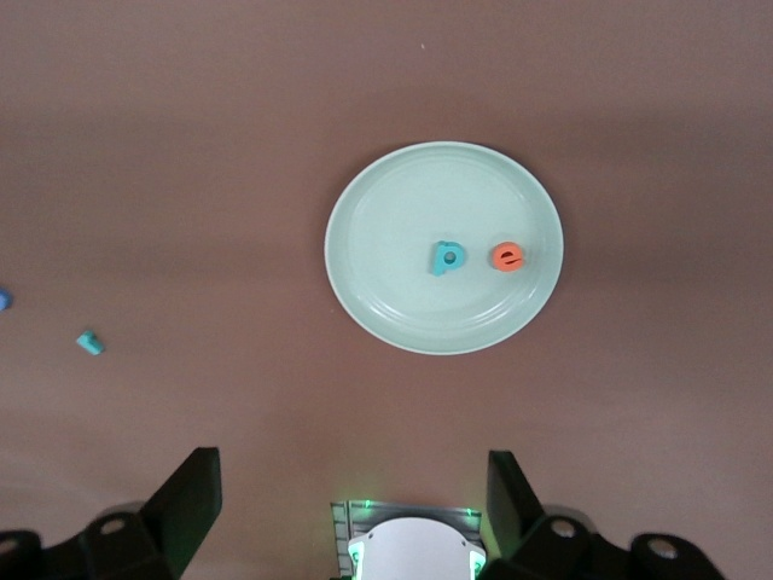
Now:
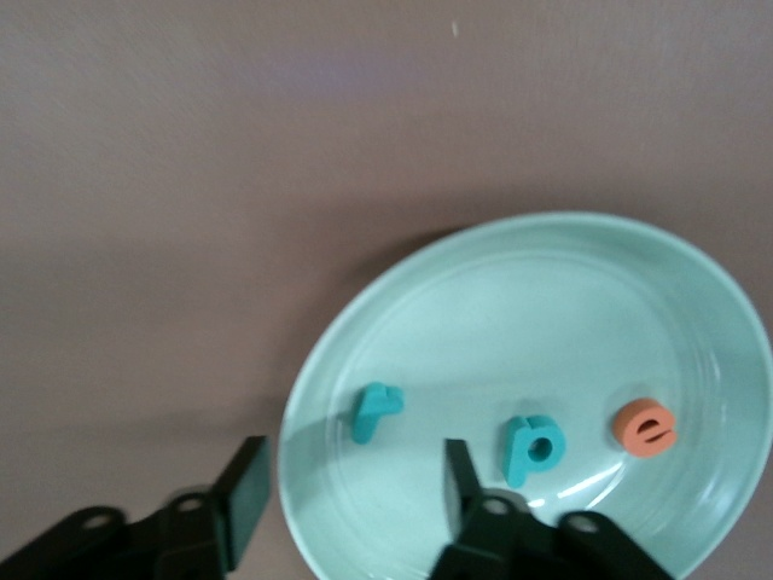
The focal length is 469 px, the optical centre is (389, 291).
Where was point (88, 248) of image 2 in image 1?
[250, 134]
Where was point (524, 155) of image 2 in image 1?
[453, 109]
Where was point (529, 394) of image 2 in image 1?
[449, 230]
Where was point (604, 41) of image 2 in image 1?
[496, 56]
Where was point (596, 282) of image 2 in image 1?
[484, 177]
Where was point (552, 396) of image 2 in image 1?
[461, 233]
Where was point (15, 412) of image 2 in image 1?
[213, 206]
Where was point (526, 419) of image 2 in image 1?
[445, 242]
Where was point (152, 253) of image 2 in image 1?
[278, 139]
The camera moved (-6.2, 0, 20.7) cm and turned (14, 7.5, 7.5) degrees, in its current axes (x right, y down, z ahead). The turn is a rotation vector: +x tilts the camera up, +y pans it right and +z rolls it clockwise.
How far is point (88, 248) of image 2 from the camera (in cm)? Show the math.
Same point in image 1: (250, 134)
Lens distortion: small
Without the rotation = (250, 134) rotated by (-14, -7.5, -7.5) degrees = (176, 272)
Parallax in x = 176 − 88 = 88 px
Pixels from centre = 176 − 389 = -213 px
Depth = (focal length × move right − pixels from centre × move ahead) / parallax = (469 × (-6.2) − (-213) × 20.7) / 88 = (-2907.8 − (-4409.1)) / 88 = 1501.3 / 88 = 17.1 cm
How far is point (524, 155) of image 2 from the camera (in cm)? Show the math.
Same point in image 1: (453, 109)
Lens distortion: small
Without the rotation = (453, 109) rotated by (-14, -7.5, -7.5) degrees = (374, 230)
Parallax in x = 374 − 524 = -150 px
Pixels from centre = 374 − 389 = -15 px
Depth = (focal length × move right − pixels from centre × move ahead) / parallax = (469 × (-6.2) − (-15) × 20.7) / (-150) = (-2907.8 − (-310.5)) / (-150) = -2597.3 / (-150) = 17.3 cm
